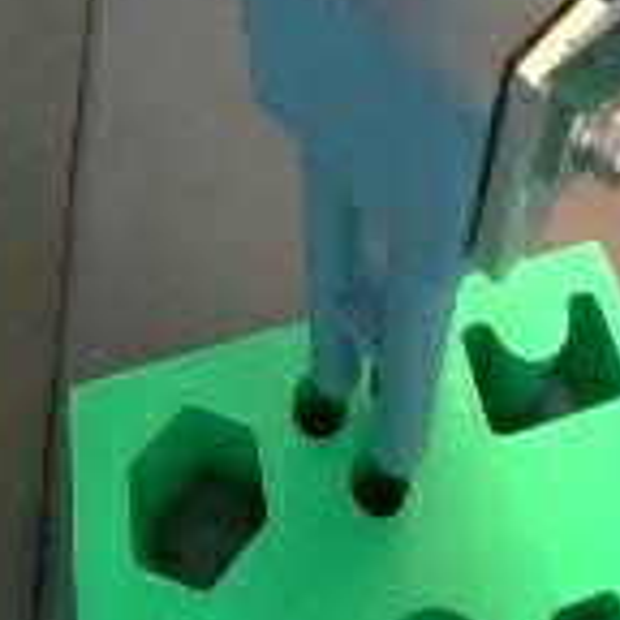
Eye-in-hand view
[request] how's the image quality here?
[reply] soft, a bit blurry and low-res
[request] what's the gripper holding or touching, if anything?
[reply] a blue two-pronged part
[request] In this image, which is closer: the surface at (350, 376) or the surface at (492, 62)?
[reply] the surface at (492, 62)
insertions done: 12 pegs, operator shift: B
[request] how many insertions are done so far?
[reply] 12 pegs have been inserted so far.
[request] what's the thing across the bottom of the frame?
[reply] It's a bright green board with shaped holes cut into it.
[request] distance camera the hexagon cut-out at (200, 501)
[reply] about 0.299 m
